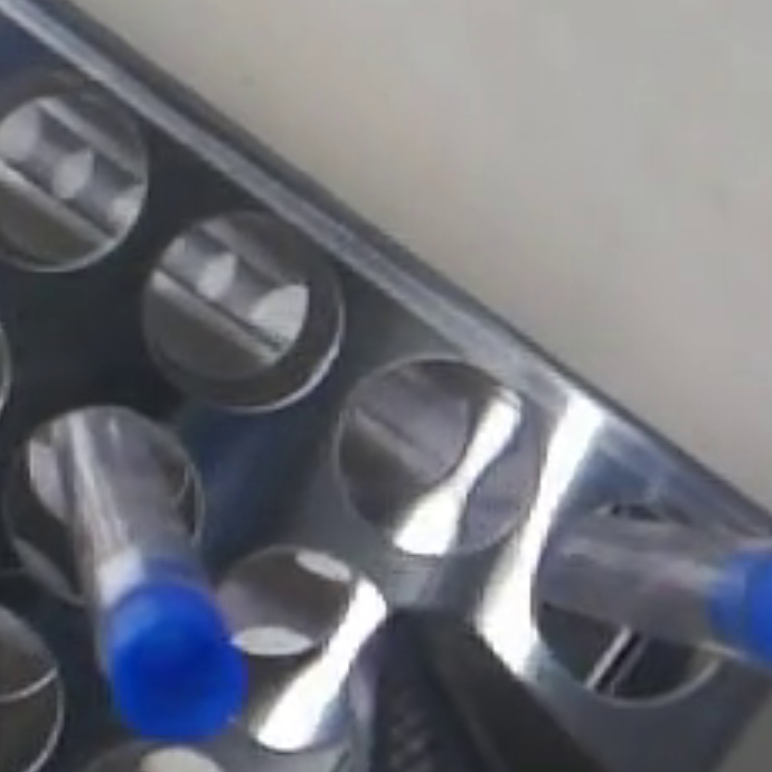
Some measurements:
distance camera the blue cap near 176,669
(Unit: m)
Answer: 0.145
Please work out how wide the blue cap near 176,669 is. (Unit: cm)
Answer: 1.2
